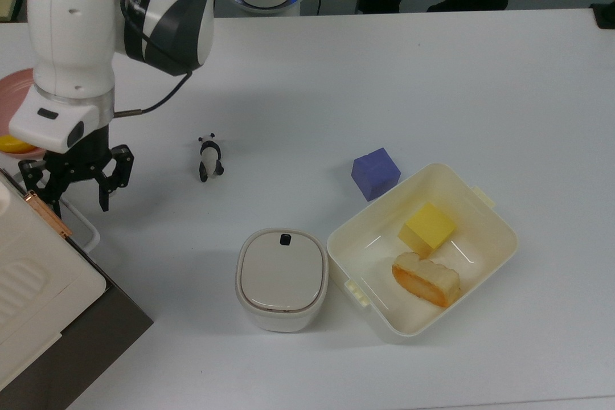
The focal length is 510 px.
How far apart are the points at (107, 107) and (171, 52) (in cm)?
10.0
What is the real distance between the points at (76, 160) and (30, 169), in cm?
6.3
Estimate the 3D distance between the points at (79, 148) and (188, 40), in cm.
18.8
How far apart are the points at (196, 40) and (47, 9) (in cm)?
15.8
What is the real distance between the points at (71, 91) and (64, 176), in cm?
14.9
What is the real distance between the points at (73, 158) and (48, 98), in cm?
8.9
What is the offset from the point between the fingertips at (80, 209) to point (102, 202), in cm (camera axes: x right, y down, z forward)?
3.0, -1.1, 0.6
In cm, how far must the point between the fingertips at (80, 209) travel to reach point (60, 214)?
3.4
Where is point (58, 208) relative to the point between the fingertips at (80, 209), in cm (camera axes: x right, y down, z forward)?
-1.2, -0.3, -4.0
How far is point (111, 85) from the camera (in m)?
0.588
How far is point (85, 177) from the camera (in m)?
0.688
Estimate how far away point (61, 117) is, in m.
0.558
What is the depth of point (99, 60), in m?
0.545
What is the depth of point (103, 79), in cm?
57.1
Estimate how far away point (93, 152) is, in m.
0.634
